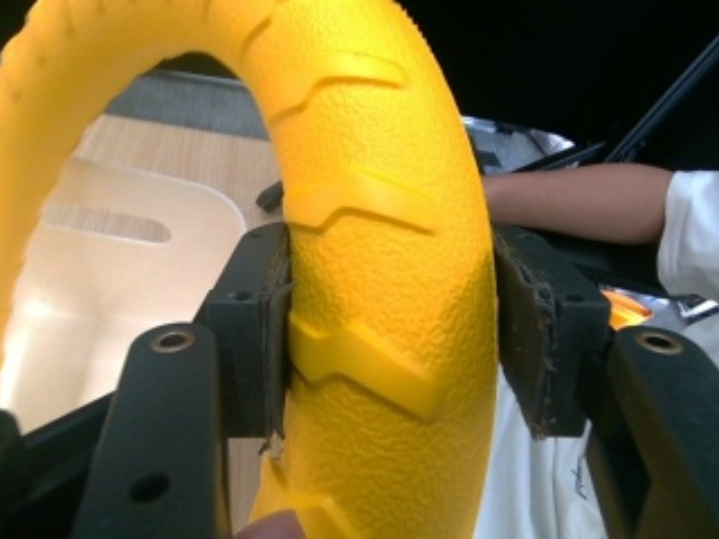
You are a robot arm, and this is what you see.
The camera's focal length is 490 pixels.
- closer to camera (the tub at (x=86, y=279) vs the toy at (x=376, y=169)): The toy.
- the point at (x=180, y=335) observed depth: 7.6 cm.
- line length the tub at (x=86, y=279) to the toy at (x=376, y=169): 32.6 cm.
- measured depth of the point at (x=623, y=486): 7.0 cm.
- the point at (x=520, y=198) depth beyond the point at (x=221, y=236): 17.7 cm.
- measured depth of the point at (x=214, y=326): 7.8 cm.
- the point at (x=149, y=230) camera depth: 42.9 cm.
